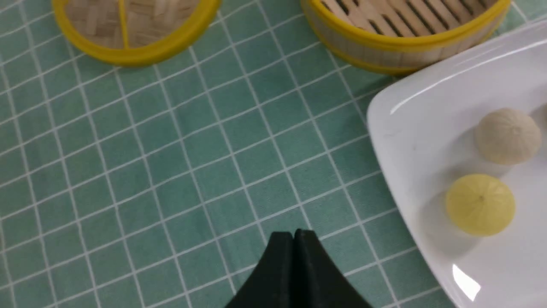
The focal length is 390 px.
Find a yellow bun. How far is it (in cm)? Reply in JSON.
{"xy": [480, 205], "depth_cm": 32.4}
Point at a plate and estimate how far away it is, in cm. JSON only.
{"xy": [410, 128], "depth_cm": 38.4}
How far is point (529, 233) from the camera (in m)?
0.346
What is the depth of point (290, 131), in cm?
41.7
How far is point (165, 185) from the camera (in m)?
0.429
